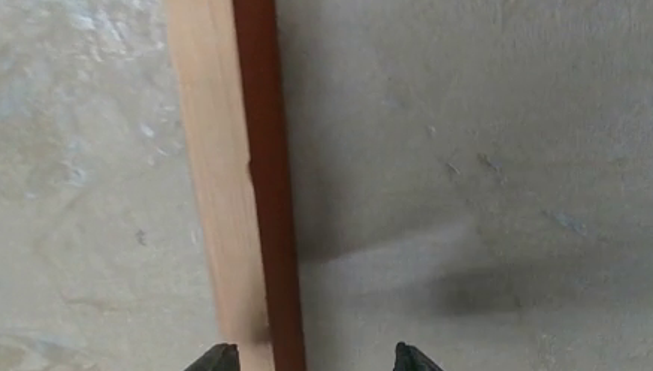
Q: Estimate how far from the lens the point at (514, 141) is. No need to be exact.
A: 5 inches
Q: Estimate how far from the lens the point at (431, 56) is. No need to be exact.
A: 5 inches
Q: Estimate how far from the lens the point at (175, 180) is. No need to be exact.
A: 6 inches
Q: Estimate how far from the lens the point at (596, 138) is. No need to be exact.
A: 5 inches
